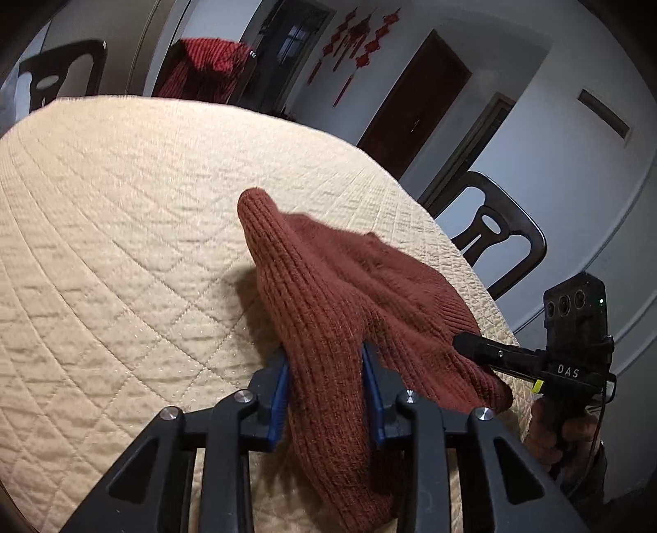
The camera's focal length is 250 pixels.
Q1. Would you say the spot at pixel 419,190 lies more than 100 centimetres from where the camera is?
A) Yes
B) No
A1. A

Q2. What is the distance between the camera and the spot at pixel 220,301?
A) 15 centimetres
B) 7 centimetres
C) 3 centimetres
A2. A

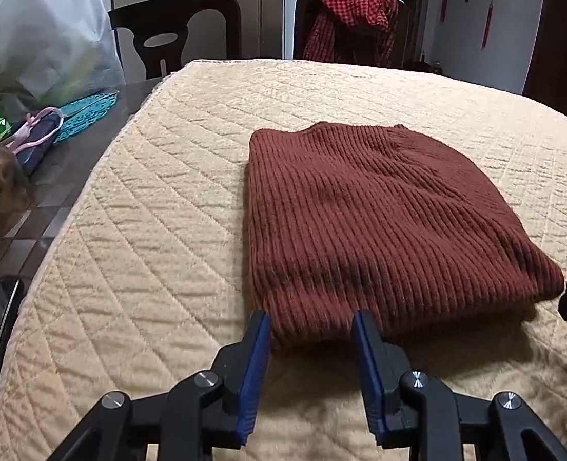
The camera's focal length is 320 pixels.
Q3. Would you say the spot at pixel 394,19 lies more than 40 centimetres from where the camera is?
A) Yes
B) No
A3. A

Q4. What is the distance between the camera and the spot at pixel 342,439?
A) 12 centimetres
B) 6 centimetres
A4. A

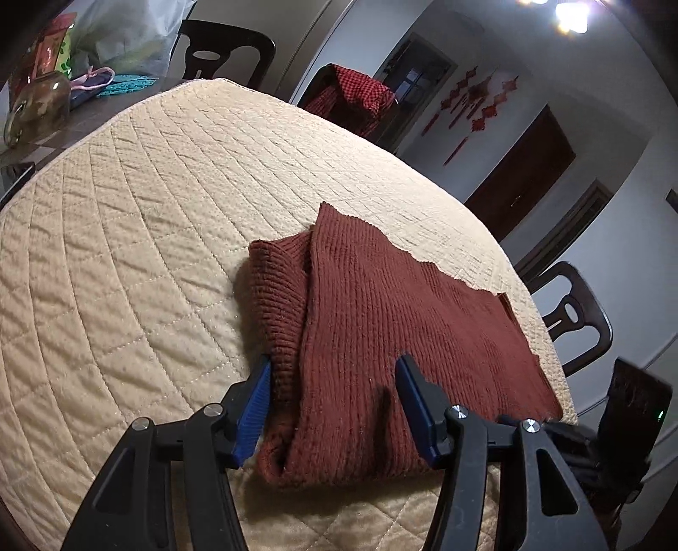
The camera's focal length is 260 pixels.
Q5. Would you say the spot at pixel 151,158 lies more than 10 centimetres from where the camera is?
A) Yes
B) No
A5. A

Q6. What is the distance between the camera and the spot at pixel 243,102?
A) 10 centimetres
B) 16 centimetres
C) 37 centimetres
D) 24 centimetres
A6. C

